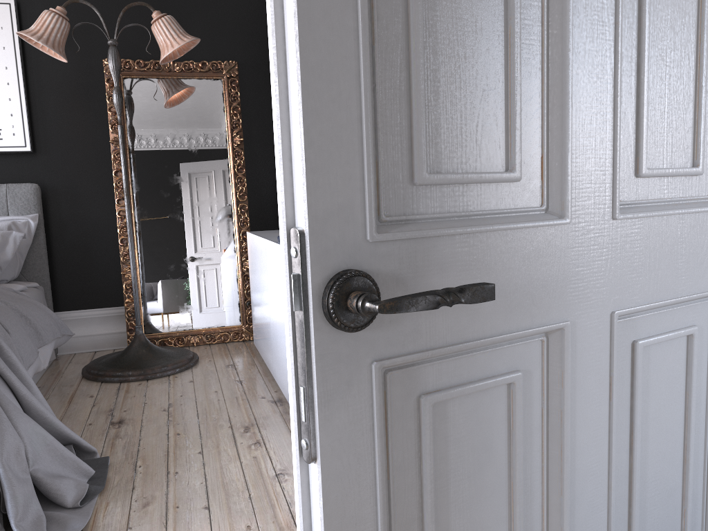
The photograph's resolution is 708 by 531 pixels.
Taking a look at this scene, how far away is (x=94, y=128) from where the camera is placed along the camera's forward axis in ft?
15.1

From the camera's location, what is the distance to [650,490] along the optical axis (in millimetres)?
1200

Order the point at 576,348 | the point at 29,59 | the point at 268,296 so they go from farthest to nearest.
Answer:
the point at 29,59 → the point at 268,296 → the point at 576,348

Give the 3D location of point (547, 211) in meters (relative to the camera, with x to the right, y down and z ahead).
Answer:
(0.31, -0.10, 0.97)

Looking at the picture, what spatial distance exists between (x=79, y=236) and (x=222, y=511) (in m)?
3.14

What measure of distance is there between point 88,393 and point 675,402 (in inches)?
132

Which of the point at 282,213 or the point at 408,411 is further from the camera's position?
the point at 408,411

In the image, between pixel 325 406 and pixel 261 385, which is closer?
pixel 325 406

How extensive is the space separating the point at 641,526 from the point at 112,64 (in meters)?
3.94

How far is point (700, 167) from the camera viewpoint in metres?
1.17

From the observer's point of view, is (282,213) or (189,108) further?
(189,108)

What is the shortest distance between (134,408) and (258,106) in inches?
104

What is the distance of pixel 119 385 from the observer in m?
3.84

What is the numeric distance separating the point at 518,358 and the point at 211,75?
171 inches

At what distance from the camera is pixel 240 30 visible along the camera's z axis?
481 cm

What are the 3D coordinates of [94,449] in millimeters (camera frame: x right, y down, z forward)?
(-1146, 756, 2707)

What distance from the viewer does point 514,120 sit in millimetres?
905

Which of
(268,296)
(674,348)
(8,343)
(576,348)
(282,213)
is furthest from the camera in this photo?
(268,296)

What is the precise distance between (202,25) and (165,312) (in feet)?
7.30

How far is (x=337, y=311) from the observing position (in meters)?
0.74

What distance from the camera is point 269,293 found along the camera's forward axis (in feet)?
11.7

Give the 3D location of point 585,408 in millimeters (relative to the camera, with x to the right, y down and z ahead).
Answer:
(391, 221, 1037)

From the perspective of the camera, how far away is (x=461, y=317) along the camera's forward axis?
2.86ft
